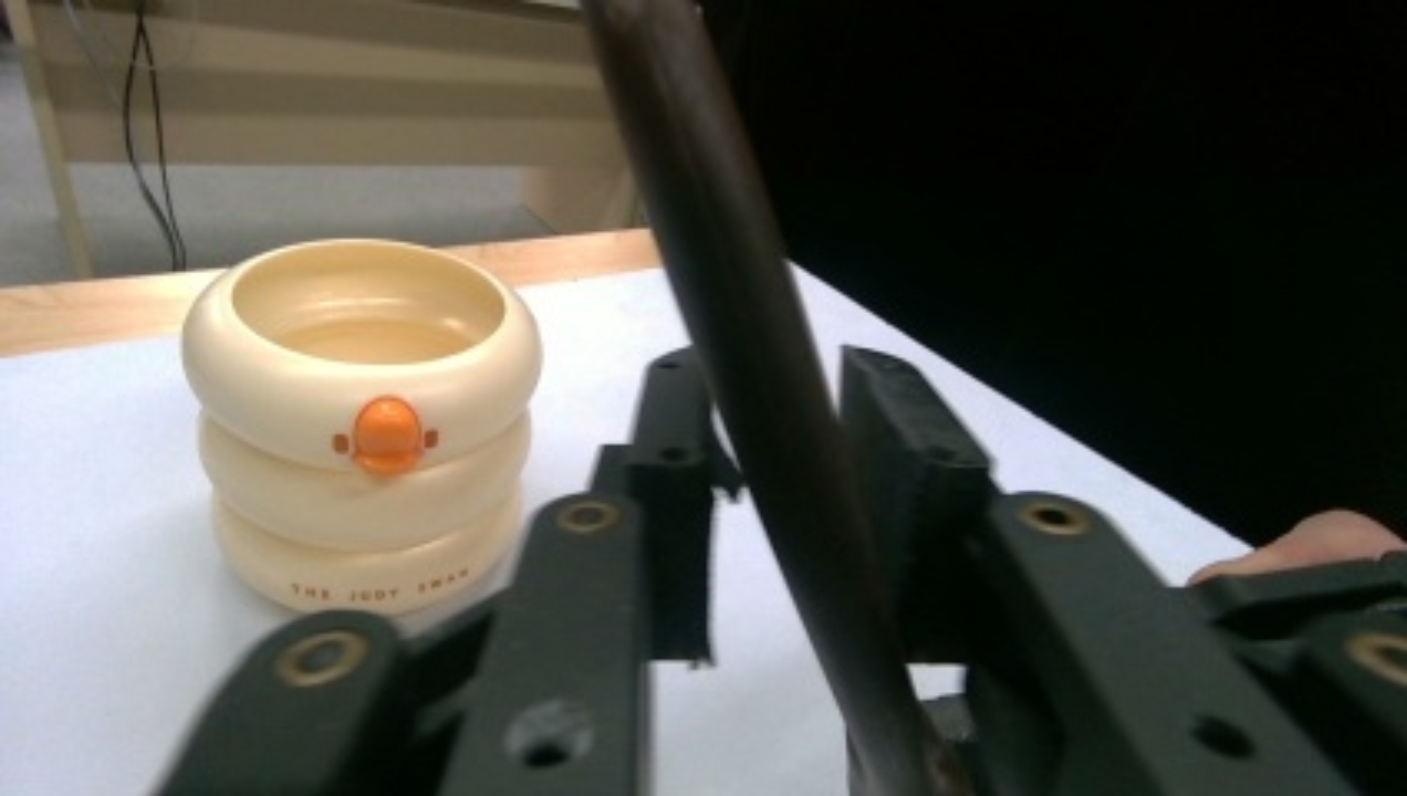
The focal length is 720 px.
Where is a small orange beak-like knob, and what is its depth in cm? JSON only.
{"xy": [389, 449], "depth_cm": 19.2}
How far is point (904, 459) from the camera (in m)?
0.085
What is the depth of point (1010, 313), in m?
1.167
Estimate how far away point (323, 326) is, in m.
0.249
